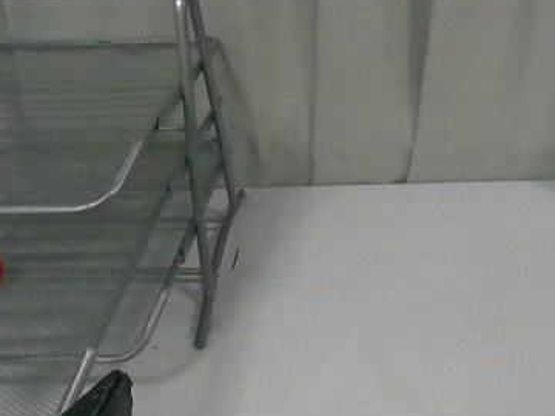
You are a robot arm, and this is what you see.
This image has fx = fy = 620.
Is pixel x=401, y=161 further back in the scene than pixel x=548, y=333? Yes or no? yes
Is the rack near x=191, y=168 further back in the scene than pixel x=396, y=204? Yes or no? no
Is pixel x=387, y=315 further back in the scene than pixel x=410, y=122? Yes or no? no
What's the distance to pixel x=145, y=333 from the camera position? Roughly 43.1 cm.
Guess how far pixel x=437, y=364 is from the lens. I'd say 47.1 cm.
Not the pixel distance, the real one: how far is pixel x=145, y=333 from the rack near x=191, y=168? My estimate is 13.6 cm.
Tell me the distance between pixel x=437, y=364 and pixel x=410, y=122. About 31.1 cm.
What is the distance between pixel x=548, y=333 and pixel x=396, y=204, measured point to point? My estimate is 24.6 cm.
